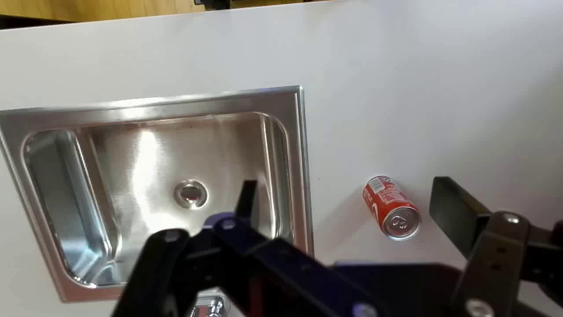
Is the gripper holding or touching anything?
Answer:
The gripper doesn't appear to be holding anything.
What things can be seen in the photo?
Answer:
A metal sink, a red can, a white countertop and a black gripper
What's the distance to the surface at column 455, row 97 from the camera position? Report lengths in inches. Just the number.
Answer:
19.2
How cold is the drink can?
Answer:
Can't tell from the photo
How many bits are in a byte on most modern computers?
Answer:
Eight bits
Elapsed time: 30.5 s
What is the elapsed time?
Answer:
30.5 s
